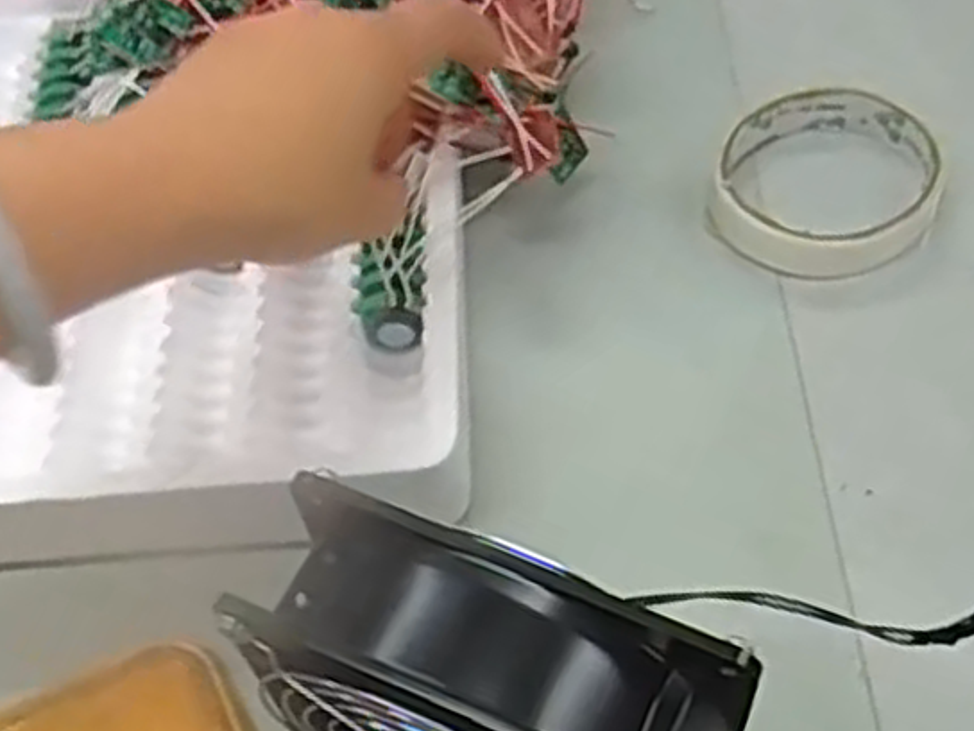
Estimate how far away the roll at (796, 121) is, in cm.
46.7
